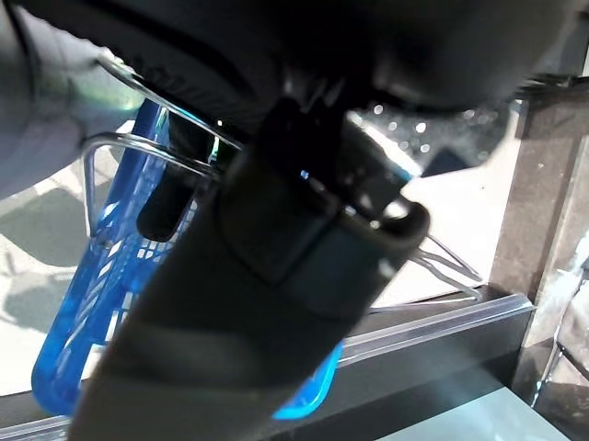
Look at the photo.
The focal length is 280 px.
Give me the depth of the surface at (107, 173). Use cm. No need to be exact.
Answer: 47
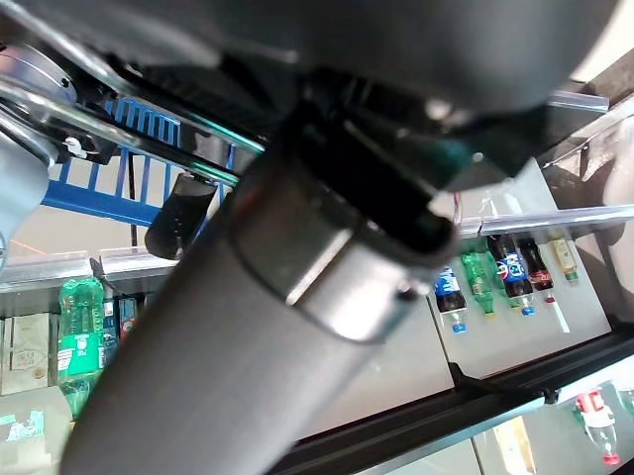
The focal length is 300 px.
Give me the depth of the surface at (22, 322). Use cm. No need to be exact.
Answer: 61
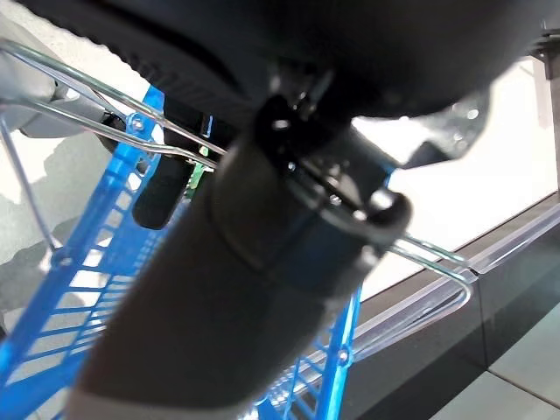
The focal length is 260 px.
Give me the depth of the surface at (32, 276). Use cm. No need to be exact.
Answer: 43
